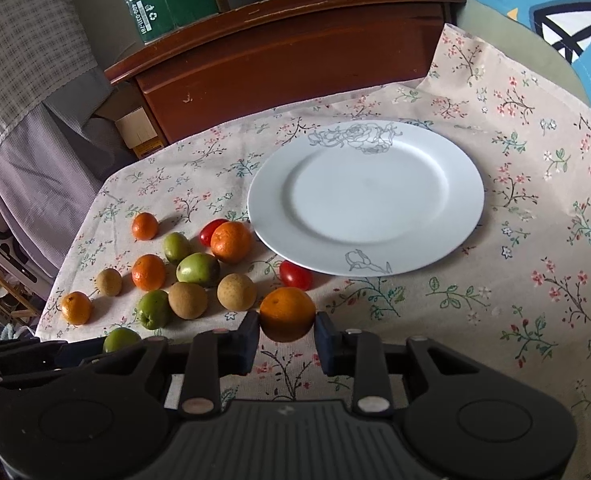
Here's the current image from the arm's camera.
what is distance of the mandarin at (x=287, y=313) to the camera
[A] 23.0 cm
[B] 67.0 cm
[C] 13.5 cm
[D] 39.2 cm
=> C
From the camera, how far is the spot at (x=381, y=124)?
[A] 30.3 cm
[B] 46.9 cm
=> A
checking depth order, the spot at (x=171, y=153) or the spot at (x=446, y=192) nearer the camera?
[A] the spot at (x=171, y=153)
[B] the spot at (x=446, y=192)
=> B
